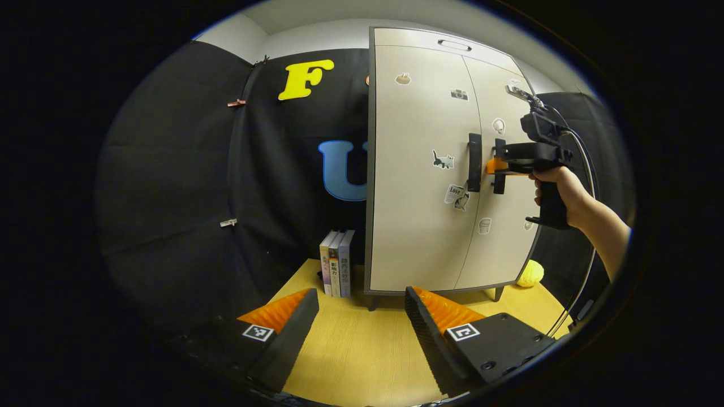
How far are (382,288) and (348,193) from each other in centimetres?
48.2

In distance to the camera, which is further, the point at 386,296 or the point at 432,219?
the point at 386,296

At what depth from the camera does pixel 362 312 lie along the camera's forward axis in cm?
53.0

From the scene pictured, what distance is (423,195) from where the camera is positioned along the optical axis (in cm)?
39.1

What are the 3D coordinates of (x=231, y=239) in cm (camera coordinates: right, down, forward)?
(-67.4, 20.1, 74.6)

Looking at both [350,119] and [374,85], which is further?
[350,119]

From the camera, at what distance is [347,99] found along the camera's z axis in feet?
2.31

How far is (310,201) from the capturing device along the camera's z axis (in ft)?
2.73

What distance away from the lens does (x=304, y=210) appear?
846mm

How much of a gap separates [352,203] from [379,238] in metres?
0.40

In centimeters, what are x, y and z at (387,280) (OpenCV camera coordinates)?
(7.3, 23.6, 46.4)

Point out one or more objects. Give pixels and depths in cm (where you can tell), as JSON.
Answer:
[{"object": "wooden floor", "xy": [362, 362]}, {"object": "shoe cabinet", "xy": [419, 186], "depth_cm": 38.7}, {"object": "yellow ball", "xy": [530, 273]}]

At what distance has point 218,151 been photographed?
61.6cm

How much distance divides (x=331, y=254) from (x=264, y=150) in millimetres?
637

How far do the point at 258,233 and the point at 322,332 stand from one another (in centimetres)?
67.4

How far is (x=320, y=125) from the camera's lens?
74.1 cm

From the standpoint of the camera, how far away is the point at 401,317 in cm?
49.3

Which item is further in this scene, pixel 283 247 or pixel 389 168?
pixel 283 247
